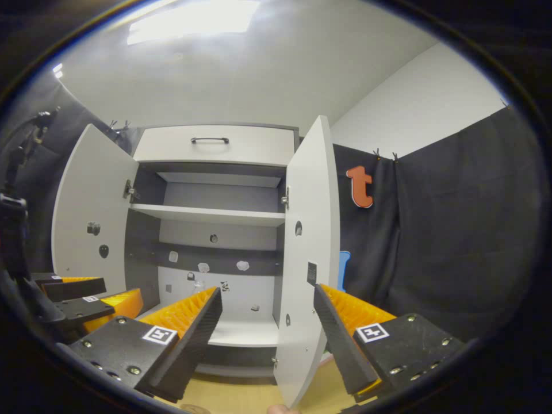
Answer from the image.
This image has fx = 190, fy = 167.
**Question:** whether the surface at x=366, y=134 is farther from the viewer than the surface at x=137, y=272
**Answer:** yes

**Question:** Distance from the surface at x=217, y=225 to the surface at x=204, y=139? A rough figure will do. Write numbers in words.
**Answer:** forty-one centimetres

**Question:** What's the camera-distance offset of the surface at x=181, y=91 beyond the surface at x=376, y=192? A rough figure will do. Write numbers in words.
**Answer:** fifty centimetres

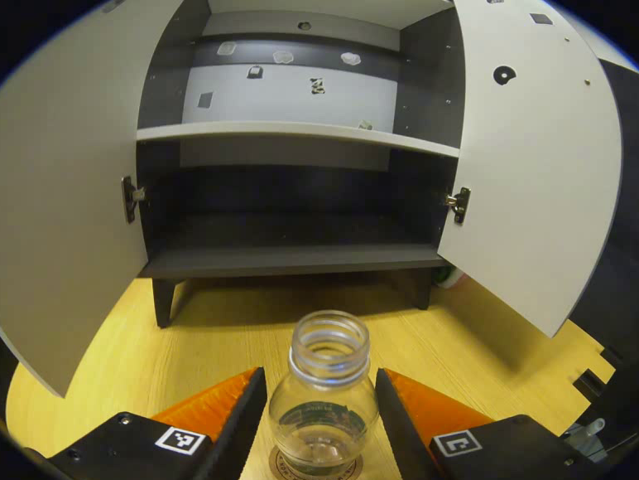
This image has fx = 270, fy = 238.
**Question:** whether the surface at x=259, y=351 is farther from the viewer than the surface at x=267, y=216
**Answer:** no

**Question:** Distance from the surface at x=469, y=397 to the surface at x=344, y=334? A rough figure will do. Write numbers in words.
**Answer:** twenty-nine centimetres

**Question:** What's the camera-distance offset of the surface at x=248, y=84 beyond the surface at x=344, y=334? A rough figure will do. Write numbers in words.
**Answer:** thirty-five centimetres

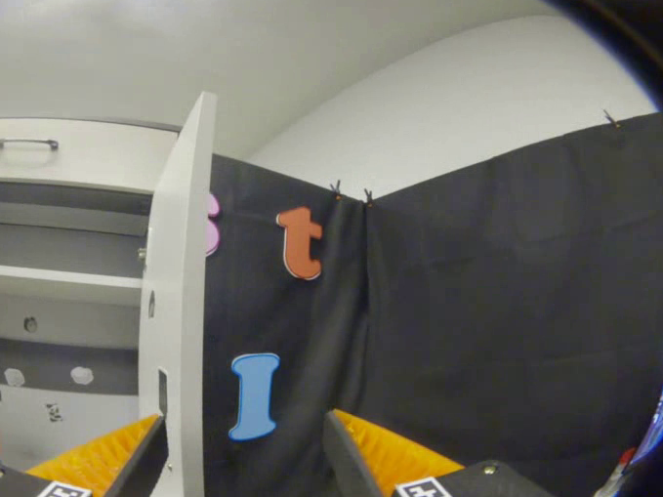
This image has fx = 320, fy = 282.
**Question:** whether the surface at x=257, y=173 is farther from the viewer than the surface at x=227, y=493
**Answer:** yes

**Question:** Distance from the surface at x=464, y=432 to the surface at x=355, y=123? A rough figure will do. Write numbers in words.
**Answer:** one hundred seventy-six centimetres

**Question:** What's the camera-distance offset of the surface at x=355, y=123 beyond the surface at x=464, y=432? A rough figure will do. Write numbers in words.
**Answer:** ninety-eight centimetres

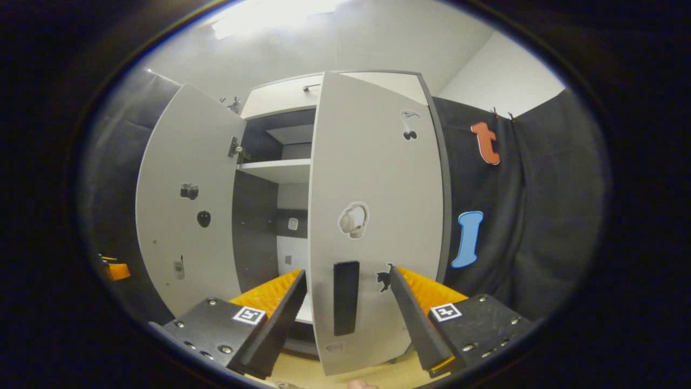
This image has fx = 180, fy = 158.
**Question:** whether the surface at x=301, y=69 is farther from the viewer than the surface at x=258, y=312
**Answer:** yes

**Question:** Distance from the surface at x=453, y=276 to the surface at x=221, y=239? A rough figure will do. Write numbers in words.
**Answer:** ninety-seven centimetres

